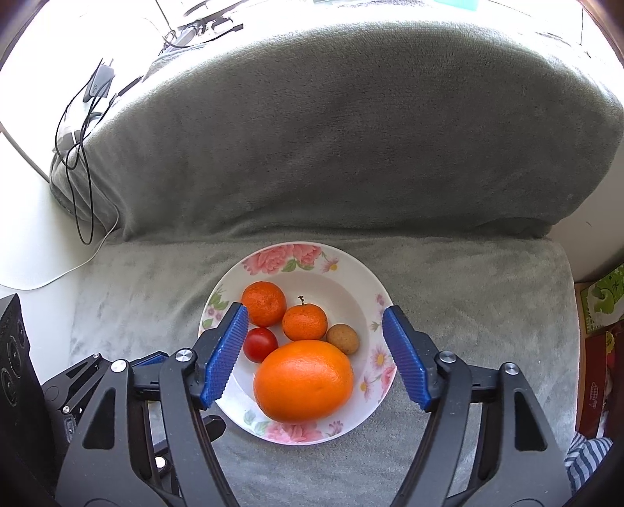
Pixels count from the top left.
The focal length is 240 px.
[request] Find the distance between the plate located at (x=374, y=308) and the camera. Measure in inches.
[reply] Maybe 7.2 inches.
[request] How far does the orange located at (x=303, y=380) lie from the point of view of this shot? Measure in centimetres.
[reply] The camera is 13.4 centimetres from the orange located at (x=303, y=380).
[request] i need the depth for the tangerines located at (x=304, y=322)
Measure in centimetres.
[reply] Around 17.9 centimetres.
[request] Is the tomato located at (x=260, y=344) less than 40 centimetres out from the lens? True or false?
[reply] true
